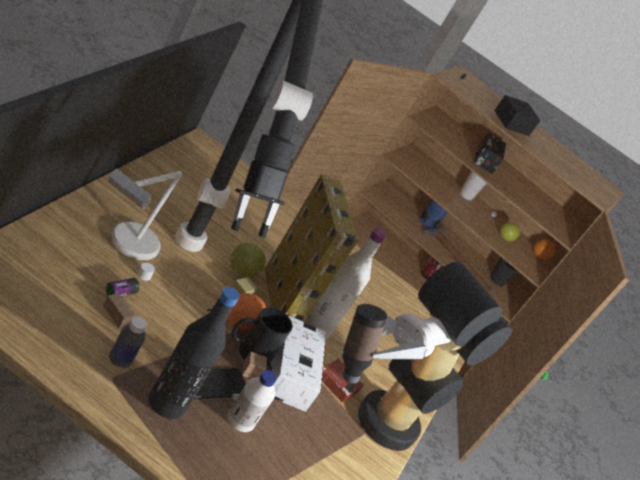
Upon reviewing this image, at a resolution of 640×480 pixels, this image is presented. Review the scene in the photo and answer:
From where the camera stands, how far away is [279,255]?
209.2cm

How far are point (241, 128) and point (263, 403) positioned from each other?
59.6cm

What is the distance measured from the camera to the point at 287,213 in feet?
7.813

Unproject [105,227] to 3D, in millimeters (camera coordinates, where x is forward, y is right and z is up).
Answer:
(2000, -472, 27)

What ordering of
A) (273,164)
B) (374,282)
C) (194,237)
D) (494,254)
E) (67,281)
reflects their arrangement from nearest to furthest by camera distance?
(273,164)
(67,281)
(194,237)
(374,282)
(494,254)

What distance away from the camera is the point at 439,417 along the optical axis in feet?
9.969

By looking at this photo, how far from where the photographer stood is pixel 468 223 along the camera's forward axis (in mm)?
3027

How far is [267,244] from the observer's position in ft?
7.339

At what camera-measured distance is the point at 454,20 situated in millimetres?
4170

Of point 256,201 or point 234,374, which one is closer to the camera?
point 234,374

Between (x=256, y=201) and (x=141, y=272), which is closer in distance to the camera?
(x=141, y=272)

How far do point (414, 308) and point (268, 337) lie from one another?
596mm

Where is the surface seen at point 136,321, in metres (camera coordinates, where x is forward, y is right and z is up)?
(1.682, -0.340, -0.151)

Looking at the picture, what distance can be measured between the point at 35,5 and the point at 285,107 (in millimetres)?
2620

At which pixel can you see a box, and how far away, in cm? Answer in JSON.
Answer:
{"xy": [311, 250], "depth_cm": 193.8}

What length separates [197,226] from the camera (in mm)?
2047

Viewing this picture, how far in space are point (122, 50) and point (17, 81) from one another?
0.633 m

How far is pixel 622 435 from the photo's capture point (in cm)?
346.9

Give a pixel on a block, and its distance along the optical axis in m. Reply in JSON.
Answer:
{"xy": [254, 365], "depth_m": 1.839}
